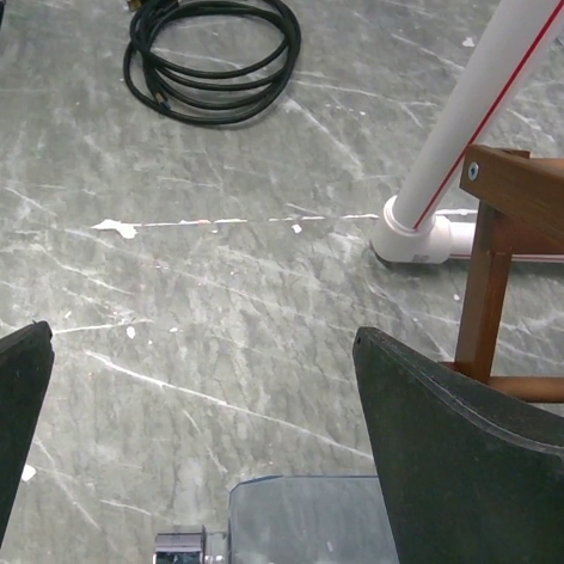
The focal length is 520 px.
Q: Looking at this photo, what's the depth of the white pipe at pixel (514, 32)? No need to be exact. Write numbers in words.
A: Twenty centimetres.
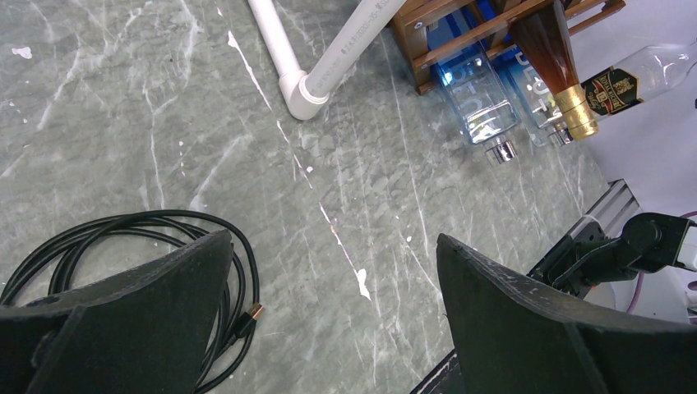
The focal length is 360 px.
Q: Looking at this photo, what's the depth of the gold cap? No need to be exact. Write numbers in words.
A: Forty-two centimetres.
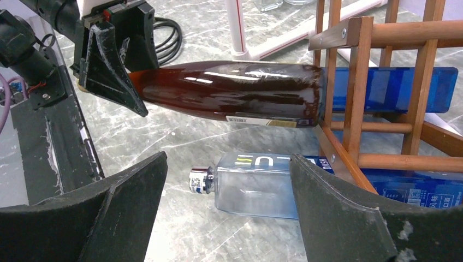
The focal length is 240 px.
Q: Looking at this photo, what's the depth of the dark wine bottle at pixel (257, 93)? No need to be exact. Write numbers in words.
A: Twenty-five centimetres.
